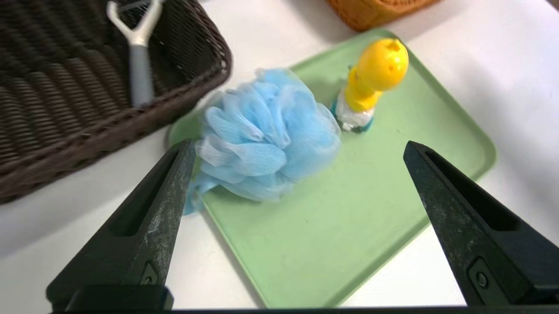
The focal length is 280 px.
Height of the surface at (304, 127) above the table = 10.8cm.
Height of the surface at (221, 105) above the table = 10.7cm.
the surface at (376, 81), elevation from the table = 9.1cm.
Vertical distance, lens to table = 31.5cm.
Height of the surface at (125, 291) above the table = 24.5cm.
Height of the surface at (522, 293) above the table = 25.5cm.
